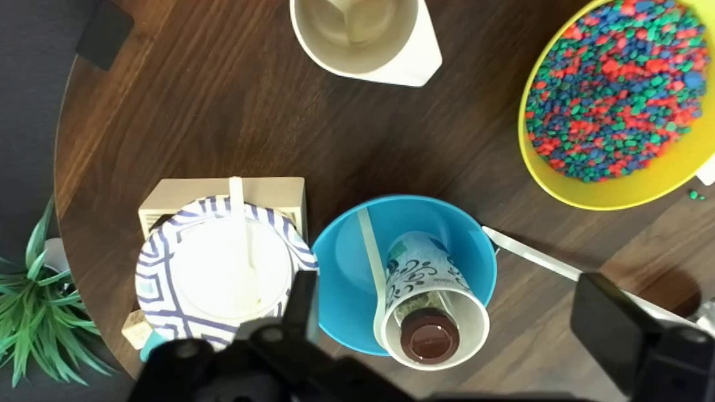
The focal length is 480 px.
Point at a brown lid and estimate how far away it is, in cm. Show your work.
Position in the image: (428, 327)
Edges: (401, 335), (459, 335)
Apparent size = 459 − 401 = 58 px
Real size ≈ 4.2 cm
Depth = focal length × real size ÷ apparent size = 480 × 4.2 ÷ 58 = 34.8 cm
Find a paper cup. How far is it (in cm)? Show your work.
Position in the image: (422, 270)
Edges: (386, 255), (458, 364)
Apparent size = √((458 − 386)² + (364 − 255)²) = 131 px
Real size ≈ 11.9 cm
Depth = focal length × real size ÷ apparent size = 480 × 11.9 ÷ 131 = 43.6 cm
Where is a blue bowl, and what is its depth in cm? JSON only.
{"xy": [402, 213], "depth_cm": 46.3}
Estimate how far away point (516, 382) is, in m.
0.603
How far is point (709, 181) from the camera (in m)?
0.465
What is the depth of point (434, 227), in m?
0.473
